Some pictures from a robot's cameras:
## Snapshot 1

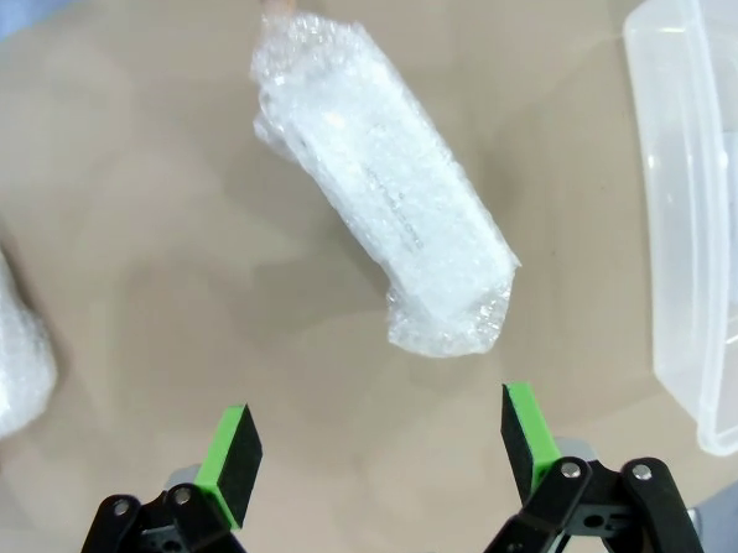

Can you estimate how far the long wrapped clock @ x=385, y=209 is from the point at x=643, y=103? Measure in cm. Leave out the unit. 21.1
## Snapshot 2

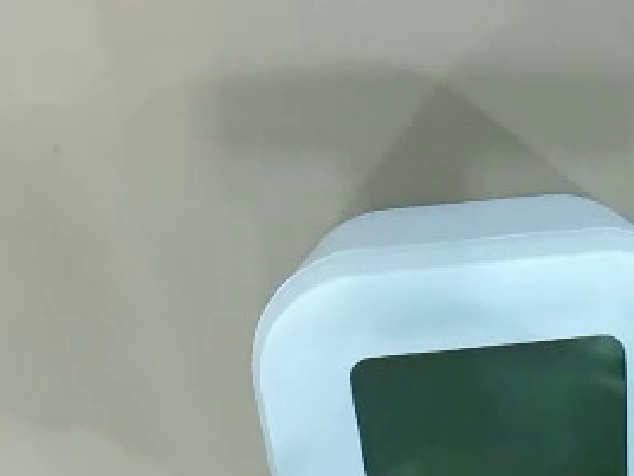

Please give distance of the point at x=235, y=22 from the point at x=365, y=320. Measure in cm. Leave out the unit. 7.4
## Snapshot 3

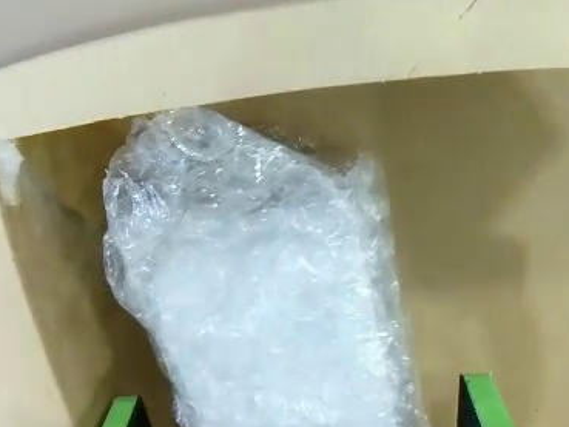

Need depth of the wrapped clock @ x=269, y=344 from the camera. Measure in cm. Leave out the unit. 10.9
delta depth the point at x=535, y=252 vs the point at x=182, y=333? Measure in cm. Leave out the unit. 6.7
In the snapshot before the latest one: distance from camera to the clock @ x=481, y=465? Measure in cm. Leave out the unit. 11.5
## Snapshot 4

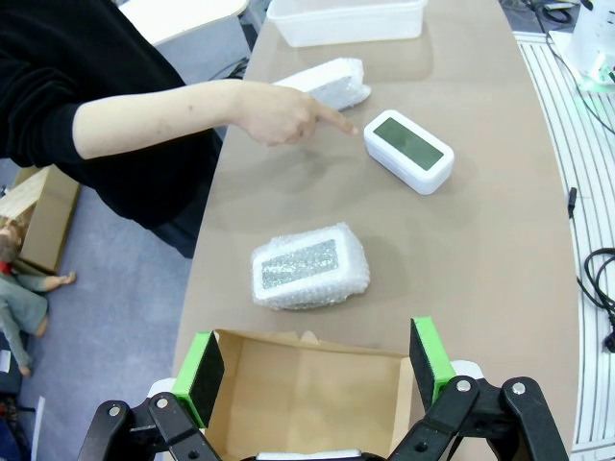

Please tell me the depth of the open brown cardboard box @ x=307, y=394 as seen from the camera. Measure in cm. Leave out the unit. 43.5
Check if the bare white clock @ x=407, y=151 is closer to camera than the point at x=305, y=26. Yes.
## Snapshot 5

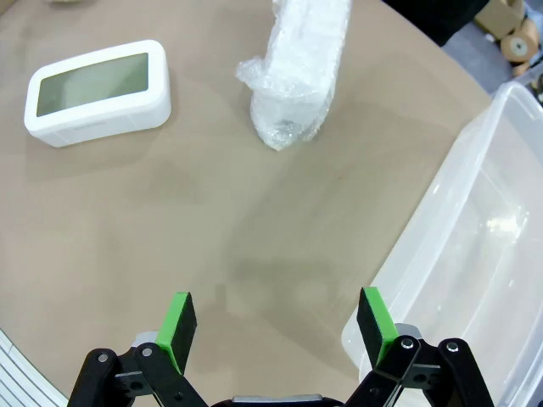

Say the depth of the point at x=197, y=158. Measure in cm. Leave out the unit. 26.7
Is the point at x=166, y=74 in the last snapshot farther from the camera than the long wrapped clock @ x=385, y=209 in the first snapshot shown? Yes.
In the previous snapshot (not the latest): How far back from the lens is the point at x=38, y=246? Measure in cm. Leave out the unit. 191.1
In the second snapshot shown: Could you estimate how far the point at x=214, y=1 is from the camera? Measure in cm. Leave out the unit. 16.0
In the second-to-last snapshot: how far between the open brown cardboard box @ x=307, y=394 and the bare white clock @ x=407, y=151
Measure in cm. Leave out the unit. 36.6
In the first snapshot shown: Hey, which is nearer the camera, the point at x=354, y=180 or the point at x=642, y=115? point at x=354, y=180
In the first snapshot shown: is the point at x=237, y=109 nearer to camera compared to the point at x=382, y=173 No.
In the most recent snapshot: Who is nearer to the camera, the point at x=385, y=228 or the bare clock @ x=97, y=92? bare clock @ x=97, y=92
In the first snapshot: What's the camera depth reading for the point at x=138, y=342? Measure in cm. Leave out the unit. 28.3
